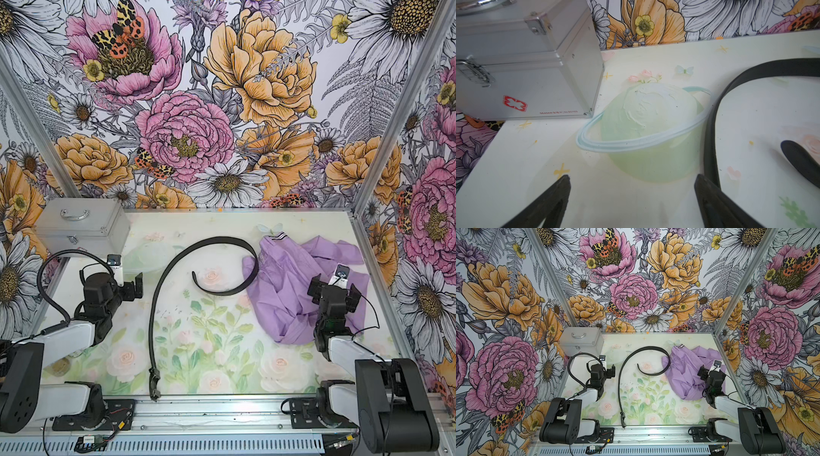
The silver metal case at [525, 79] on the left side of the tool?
Yes.
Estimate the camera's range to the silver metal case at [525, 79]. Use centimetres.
16.8 cm.
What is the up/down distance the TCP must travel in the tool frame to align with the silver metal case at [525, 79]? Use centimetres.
Up: 4.7 cm.
